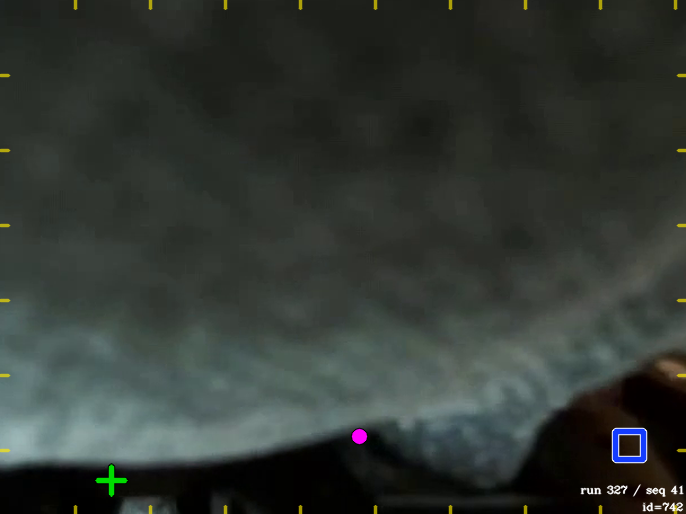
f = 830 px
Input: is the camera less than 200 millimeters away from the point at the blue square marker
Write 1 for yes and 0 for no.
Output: 1
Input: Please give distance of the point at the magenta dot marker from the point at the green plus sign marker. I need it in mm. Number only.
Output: 31
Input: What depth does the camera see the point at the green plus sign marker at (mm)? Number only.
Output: 99
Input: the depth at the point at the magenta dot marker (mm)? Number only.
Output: 99
